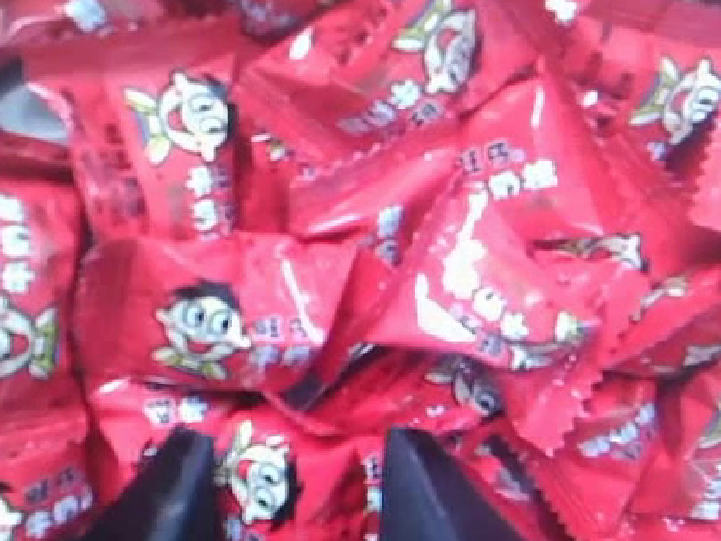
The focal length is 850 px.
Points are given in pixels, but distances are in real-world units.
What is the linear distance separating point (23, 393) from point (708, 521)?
0.116m

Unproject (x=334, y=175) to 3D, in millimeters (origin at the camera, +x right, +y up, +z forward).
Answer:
(-4, 13, 116)

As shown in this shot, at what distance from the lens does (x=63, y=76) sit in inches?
4.40

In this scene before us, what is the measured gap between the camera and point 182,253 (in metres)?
0.115

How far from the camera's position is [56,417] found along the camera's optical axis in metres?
0.119

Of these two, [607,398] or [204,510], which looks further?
[607,398]

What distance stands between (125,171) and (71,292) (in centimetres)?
1.8

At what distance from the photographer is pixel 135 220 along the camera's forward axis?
0.375ft

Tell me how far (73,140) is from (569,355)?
0.258 feet

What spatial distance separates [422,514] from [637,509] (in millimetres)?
75

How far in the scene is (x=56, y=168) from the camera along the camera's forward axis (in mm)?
116

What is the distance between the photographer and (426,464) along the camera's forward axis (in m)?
0.105

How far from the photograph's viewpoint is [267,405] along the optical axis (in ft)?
0.391

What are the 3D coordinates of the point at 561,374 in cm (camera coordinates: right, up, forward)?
(3.1, -1.6, 13.3)

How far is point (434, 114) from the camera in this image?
0.392 ft

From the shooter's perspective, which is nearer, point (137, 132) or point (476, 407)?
point (137, 132)

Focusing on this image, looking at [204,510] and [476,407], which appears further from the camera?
[476,407]

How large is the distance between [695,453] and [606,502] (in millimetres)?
17

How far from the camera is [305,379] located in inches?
4.73

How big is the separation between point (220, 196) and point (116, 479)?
0.045 m

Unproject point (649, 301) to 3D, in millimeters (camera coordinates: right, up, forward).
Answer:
(44, -5, 134)
